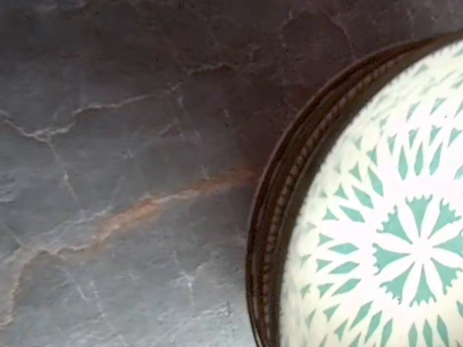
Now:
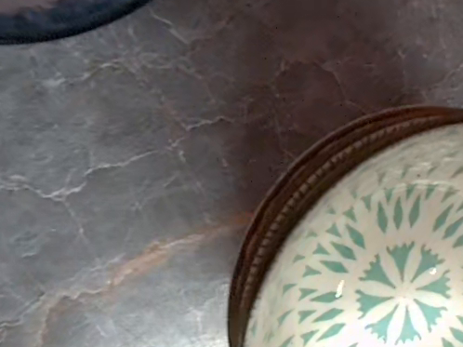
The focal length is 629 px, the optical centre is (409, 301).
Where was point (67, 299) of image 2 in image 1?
[45, 254]
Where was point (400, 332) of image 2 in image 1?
[415, 293]
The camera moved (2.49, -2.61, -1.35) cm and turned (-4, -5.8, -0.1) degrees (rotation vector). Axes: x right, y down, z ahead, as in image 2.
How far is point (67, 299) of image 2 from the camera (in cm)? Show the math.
Same point in image 1: (45, 254)
Lens distortion: small
With the camera's turn undone = (45, 254) rotated by (4, 5.8, 0.1) degrees = (123, 212)
Parallax in y = 212 - 299 = -87 px
Pixels from centre = 212 - 301 = -89 px
Depth = (focal length * move down - pixels from centre * move ahead) / parallax = (629 * (-2.61) - (-89) * (-1.35)) / (-87) = (-1641.69 - 120.15) / (-87) = -1761.84 / (-87) = 20.3 cm
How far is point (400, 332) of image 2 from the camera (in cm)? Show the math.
Same point in image 1: (415, 293)
Lens distortion: small
With the camera's turn undone = (415, 293) rotated by (4, 5.8, 0.1) degrees = (479, 249)
Parallax in y = 249 - 332 = -83 px
Pixels from centre = 249 - 301 = -52 px
Depth = (focal length * move down - pixels from centre * move ahead) / parallax = (629 * (-2.61) - (-52) * (-1.35)) / (-83) = (-1641.69 - 70.2) / (-83) = -1711.89 / (-83) = 20.6 cm
